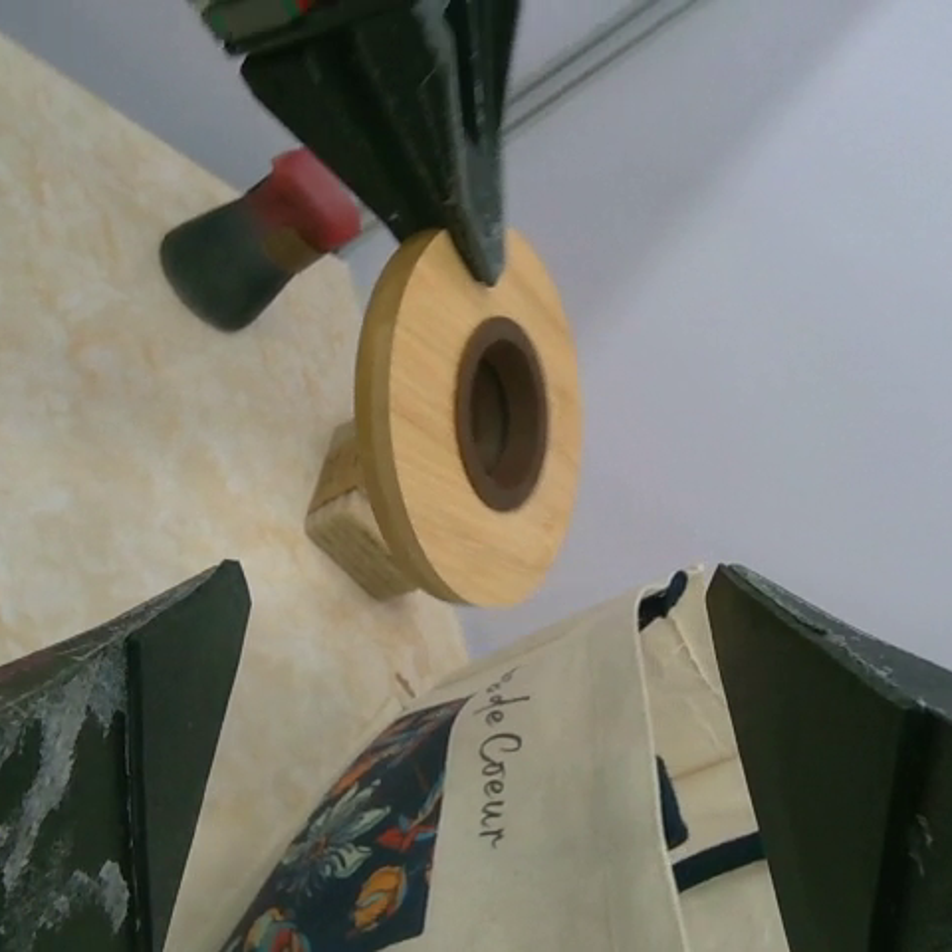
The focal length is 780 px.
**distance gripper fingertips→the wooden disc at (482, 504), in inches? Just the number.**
3.3

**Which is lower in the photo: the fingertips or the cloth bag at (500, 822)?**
the cloth bag at (500, 822)

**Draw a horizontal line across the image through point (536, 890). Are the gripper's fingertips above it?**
yes

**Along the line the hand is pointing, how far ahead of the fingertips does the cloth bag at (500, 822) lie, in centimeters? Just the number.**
1.3

